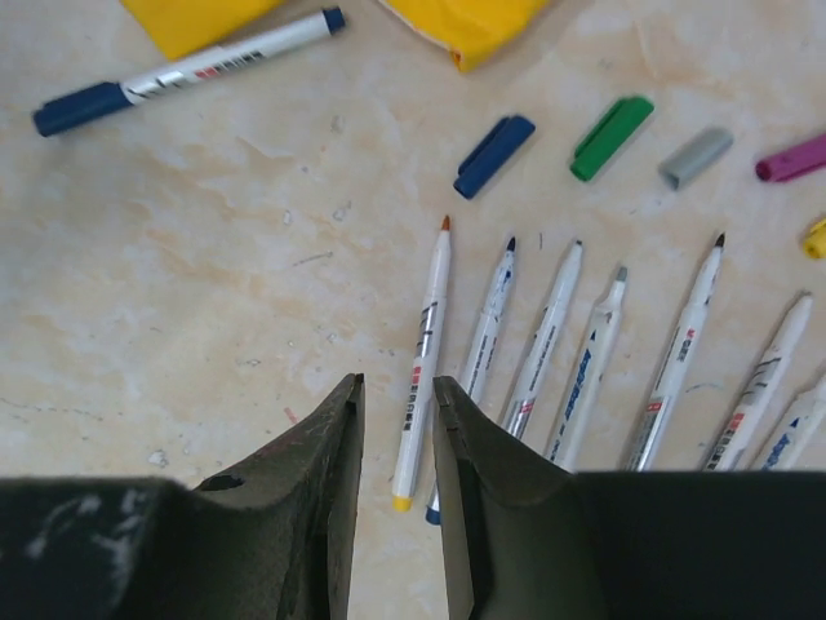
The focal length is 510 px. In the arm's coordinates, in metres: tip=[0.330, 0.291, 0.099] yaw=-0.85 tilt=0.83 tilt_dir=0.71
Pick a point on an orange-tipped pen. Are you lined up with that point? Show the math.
Orange-tipped pen: pixel (426, 349)
Going straight down, the gripper lands at: (401, 350)
Error right in the picture ≈ 0.011 m
Error up in the picture ≈ 0.001 m
Picture right, in the arm's axes = (cos(yaw), sin(yaw)) = (cos(-0.85), sin(-0.85)) = (0.660, -0.751)
Picture up, in the arm's axes = (-sin(yaw), cos(yaw)) = (0.751, 0.660)
Move = error right × picture right + error up × picture up = 0.011 × (0.660, -0.751) + 0.001 × (0.751, 0.660) = (0.008, -0.008) m
Goal = tip + move = (0.330, 0.291) + (0.008, -0.008) = (0.338, 0.283) m
Length of the move = √(0.008² + (-0.008)²) = 0.011 m
Lined up (within 0.02 m)? 0.011 < 0.02, so yes
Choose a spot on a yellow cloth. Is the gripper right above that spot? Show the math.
Yellow cloth: pixel (471, 26)
Going straight down, the gripper lands at: (401, 350)
Error right in the picture ≈ 0.027 m
Error up in the picture ≈ 0.132 m
Picture right, in the arm's axes = (cos(yaw), sin(yaw)) = (cos(-0.85), sin(-0.85)) = (0.660, -0.751)
Picture up, in the arm's axes = (-sin(yaw), cos(yaw)) = (0.751, 0.660)
Move = error right × picture right + error up × picture up = 0.027 × (0.660, -0.751) + 0.132 × (0.751, 0.660) = (0.117, 0.067) m
Goal = tip + move = (0.330, 0.291) + (0.117, 0.067) = (0.447, 0.358) m
Length of the move = √(0.117² + 0.067²) = 0.135 m
Lined up (within 0.02 m)? 0.135 ≥ 0.02, so no
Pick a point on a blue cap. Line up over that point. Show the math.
Blue cap: pixel (494, 156)
Going straight down, the gripper lands at: (401, 350)
Error right in the picture ≈ 0.039 m
Error up in the picture ≈ 0.085 m
Picture right, in the arm's axes = (cos(yaw), sin(yaw)) = (cos(-0.85), sin(-0.85)) = (0.660, -0.751)
Picture up, in the arm's axes = (-sin(yaw), cos(yaw)) = (0.751, 0.660)
Move = error right × picture right + error up × picture up = 0.039 × (0.660, -0.751) + 0.085 × (0.751, 0.660) = (0.090, 0.027) m
Goal = tip + move = (0.330, 0.291) + (0.090, 0.027) = (0.420, 0.318) m
Length of the move = √(0.090² + 0.027²) = 0.094 m
Lined up before the move (within 0.02 m)? 0.094 ≥ 0.02, so no
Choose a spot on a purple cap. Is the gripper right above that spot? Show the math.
Purple cap: pixel (790, 158)
Going straight down, the gripper lands at: (401, 350)
Error right in the picture ≈ 0.169 m
Error up in the picture ≈ 0.087 m
Picture right, in the arm's axes = (cos(yaw), sin(yaw)) = (cos(-0.85), sin(-0.85)) = (0.660, -0.751)
Picture up, in the arm's axes = (-sin(yaw), cos(yaw)) = (0.751, 0.660)
Move = error right × picture right + error up × picture up = 0.169 × (0.660, -0.751) + 0.087 × (0.751, 0.660) = (0.177, -0.069) m
Goal = tip + move = (0.330, 0.291) + (0.177, -0.069) = (0.507, 0.222) m
Length of the move = √(0.177² + (-0.069)²) = 0.190 m
Lined up (within 0.02 m)? 0.190 ≥ 0.02, so no
